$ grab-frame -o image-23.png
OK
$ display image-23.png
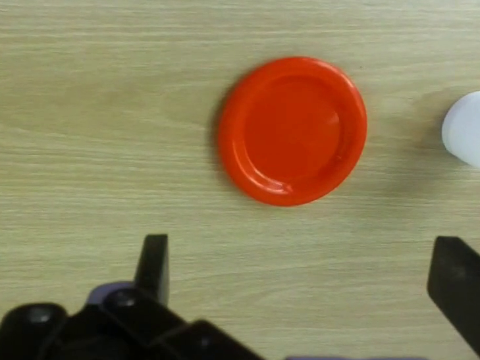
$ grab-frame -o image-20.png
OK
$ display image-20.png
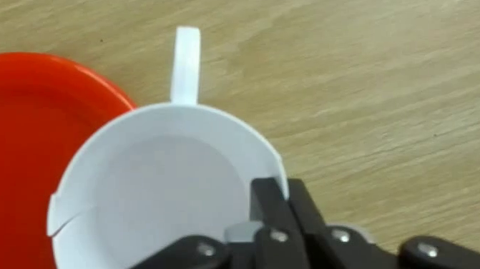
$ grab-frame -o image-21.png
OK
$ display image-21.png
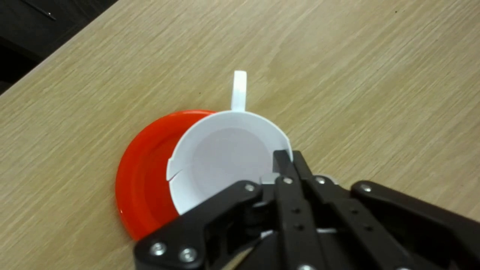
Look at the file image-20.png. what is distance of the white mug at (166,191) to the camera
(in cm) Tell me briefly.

18.2 centimetres, roughly.

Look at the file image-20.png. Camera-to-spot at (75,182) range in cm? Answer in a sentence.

The spot at (75,182) sits about 17.4 centimetres away.

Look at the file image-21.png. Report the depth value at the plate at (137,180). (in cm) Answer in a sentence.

The camera is 23.8 centimetres from the plate at (137,180).

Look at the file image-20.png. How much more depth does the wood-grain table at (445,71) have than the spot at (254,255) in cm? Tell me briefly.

Roughly 16.6 centimetres.

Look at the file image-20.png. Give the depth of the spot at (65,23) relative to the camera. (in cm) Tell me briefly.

Depth: 25.6 centimetres.

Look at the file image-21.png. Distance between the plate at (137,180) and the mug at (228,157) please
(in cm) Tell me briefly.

About 10.0 centimetres.

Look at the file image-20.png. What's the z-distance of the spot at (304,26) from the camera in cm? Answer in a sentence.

I'd say 27.5 centimetres.

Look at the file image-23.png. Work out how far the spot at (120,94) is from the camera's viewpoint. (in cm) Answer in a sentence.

It's about 40.6 centimetres away.

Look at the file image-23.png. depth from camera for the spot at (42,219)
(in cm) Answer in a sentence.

It's 42.8 centimetres away.

